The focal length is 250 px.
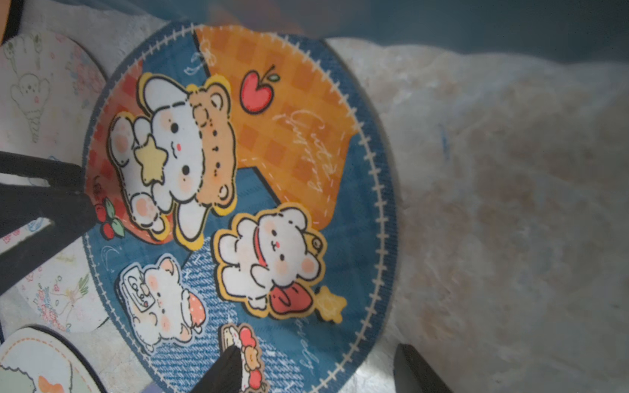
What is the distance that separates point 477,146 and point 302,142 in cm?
6.3

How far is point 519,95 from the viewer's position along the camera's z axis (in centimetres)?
7.8

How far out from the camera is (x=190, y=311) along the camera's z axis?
134 millimetres

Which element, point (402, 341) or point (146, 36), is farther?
point (146, 36)

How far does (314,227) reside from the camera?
0.346 ft

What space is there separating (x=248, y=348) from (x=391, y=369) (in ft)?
0.223

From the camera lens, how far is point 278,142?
0.109 metres

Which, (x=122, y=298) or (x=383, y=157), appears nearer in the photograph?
(x=383, y=157)

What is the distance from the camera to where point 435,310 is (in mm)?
90

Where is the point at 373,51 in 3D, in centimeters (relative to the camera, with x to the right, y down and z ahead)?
(2.2, -4.9, 9.4)

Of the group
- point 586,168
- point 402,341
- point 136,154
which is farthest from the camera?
point 136,154

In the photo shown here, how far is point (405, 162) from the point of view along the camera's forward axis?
92 mm

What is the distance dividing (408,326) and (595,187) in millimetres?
71

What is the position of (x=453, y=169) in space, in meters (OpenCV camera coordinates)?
(0.048, -0.008, 0.086)

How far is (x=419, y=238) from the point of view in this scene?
9.1cm

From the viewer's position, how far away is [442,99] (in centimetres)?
8.6

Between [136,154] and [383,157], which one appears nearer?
[383,157]

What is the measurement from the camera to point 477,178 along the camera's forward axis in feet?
0.274

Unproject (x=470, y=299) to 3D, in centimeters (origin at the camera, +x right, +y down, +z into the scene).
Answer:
(5.5, 3.4, 8.5)

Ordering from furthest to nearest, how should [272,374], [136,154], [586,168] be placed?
[136,154]
[272,374]
[586,168]

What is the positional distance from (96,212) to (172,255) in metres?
0.065

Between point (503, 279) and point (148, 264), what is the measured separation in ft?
0.559

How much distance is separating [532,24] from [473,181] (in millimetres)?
43
